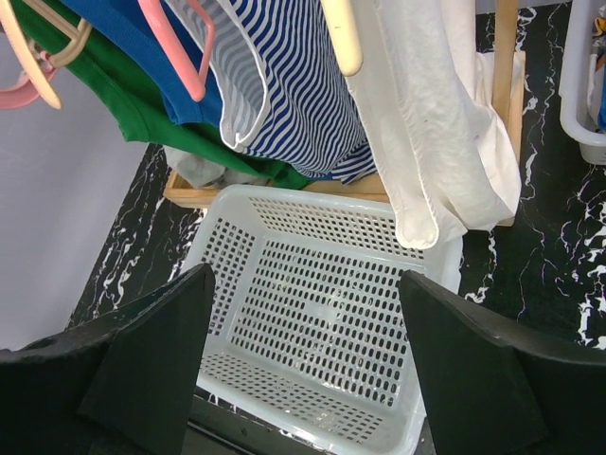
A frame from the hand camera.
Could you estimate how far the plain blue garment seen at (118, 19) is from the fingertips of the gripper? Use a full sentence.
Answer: Right now, the plain blue garment seen at (118, 19) is 282 millimeters from the gripper tips.
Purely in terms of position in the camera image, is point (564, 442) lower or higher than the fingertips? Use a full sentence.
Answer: In the camera image, point (564, 442) appears lower than the fingertips.
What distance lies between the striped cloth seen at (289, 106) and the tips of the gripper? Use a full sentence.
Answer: The separation between the fingertips and the striped cloth measures 205 millimeters.
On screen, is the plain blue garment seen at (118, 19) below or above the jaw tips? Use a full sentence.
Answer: The plain blue garment seen at (118, 19) appears above the jaw tips in the 2D image.
